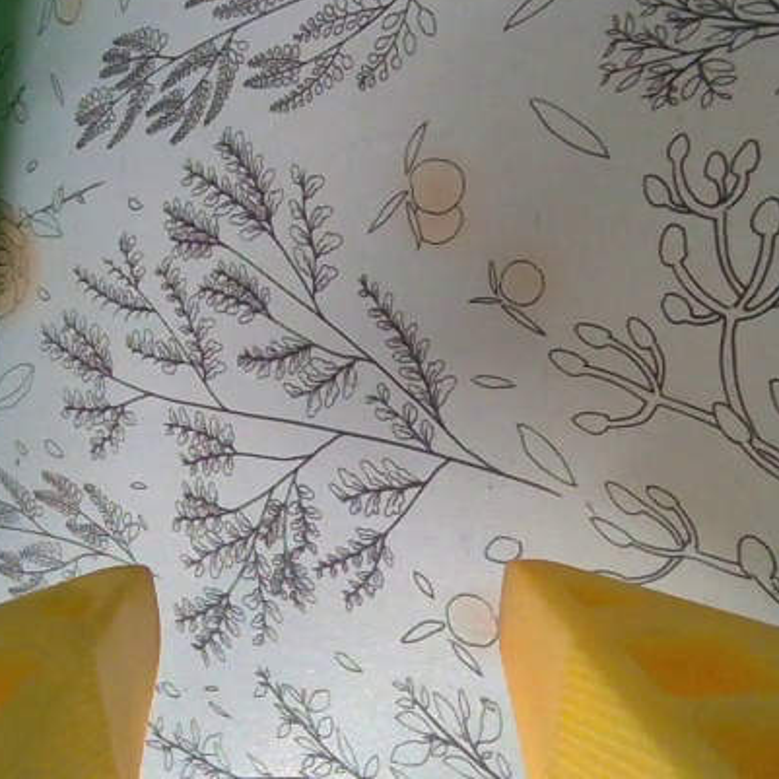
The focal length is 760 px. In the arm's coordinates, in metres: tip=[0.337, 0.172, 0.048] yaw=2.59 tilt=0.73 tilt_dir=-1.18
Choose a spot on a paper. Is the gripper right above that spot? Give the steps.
Paper: at (459, 204)
Where the gripper would land: (456, 524)
Offset right in the image ≈ 0.002 m
Offset up in the image ≈ 0.050 m
Image right, in the arm's axes = (cos(yaw), sin(yaw)) = (cos(2.59), sin(2.59)) = (-0.852, 0.524)
Image up, in the arm's axes = (-sin(yaw), cos(yaw)) = (-0.524, -0.852)
Move = offset right × image right + offset up × image up = 0.002 × (-0.852, 0.524) + 0.050 × (-0.524, -0.852) = (-0.028, -0.042) m
New position = tip + move = (0.337, 0.172) + (-0.028, -0.042) = (0.309, 0.130) m
Distance to move = √((-0.028)² + (-0.042)²) = 0.050 m
Lined up (within 0.02 m)? 0.050 ≥ 0.02, so no
